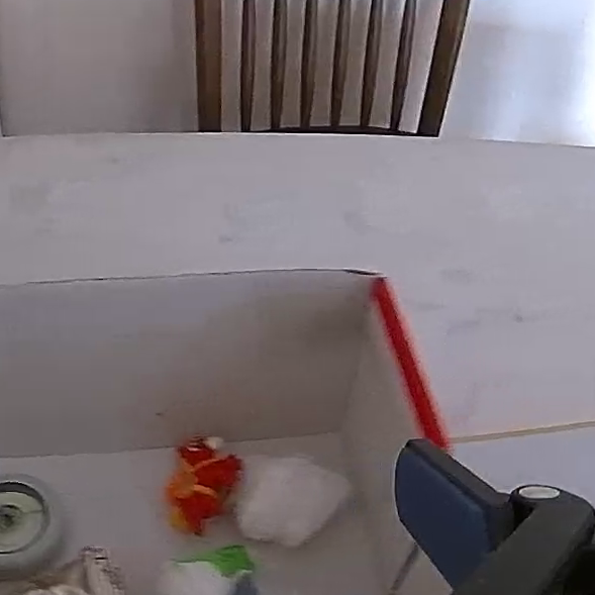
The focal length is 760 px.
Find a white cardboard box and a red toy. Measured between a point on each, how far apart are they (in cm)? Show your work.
White cardboard box: pixel (64, 366), depth ≈ 33.7 cm
Red toy: pixel (202, 484), depth ≈ 33.8 cm
Offset across the image ≈ 8.3 cm
Depth offset = 33.8 − 33.7 = 0.1 cm
Distance = √(offset across the image² + depth offset²) = √(8.3² + 0.1²) = 8.3 cm
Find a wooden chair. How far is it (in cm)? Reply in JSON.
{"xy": [331, 42], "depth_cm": 120.7}
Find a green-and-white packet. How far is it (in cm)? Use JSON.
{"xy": [215, 573], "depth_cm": 28.3}
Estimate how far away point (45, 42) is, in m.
1.22
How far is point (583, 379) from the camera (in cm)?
42.1
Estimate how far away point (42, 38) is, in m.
1.22
